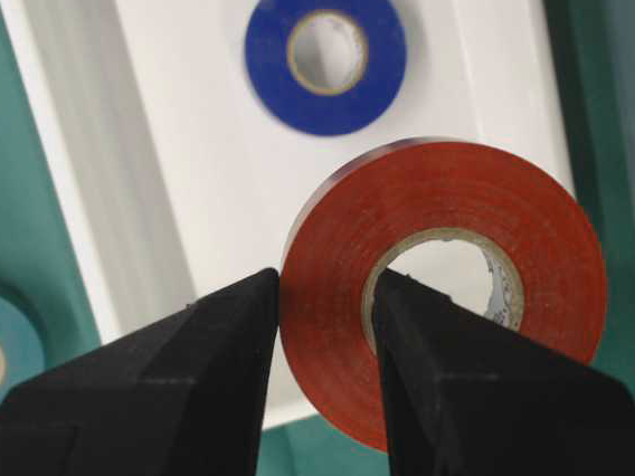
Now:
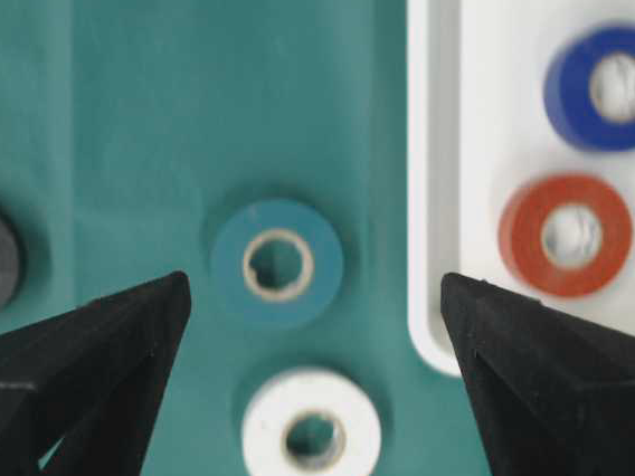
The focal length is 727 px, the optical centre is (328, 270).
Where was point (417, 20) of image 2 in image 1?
[24, 50]
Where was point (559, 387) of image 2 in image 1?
on the gripper
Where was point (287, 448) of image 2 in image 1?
out of view
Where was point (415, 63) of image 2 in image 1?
[37, 103]
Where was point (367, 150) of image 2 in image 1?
[42, 205]
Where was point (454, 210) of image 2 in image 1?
[173, 248]
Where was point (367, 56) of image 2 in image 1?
[9, 93]
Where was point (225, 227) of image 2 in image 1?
out of view
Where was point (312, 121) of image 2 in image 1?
out of view
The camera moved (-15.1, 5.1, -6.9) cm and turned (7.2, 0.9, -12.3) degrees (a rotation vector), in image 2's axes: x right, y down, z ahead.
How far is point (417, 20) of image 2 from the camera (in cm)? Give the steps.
Match in image 1: (24, 50)
Lens distortion: small
Corrected for the turn = (24, 50) rotated by (-7.2, -0.9, 12.3) degrees = (64, 86)
Shift in x = 64 - 417 = -353 px
Pixels from centre = 64 - 328 = -264 px
Depth = (focal length * move right - pixels from centre * move ahead) / shift = (727 * (-15.1) - (-264) * (-6.9)) / (-353) = (-10977.7 - 1821.6) / (-353) = -12799.3 / (-353) = 36.3 cm
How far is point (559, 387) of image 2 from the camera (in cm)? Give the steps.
Match in image 1: it moves with the camera, so can't triangulate
Estimated depth: about 10.0 cm
